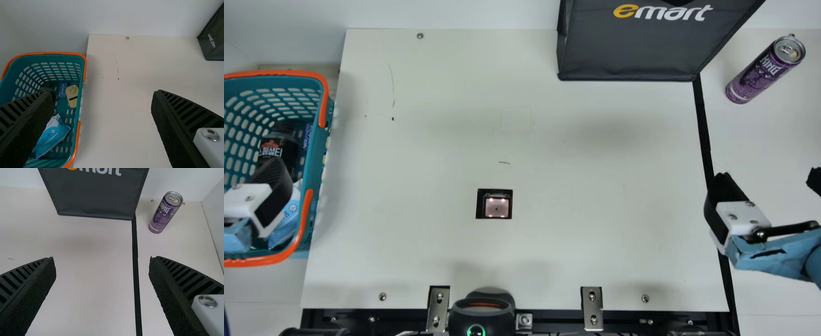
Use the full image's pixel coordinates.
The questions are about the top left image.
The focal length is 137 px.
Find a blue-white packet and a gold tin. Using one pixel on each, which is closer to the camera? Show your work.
Blue-white packet: at (52, 136), depth: about 50.0 cm
Gold tin: at (72, 95), depth: about 56.7 cm
Depths: 50.0 < 56.7
Answer: blue-white packet
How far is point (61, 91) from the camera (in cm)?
60.3
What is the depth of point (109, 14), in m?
0.513
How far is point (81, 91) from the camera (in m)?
0.413
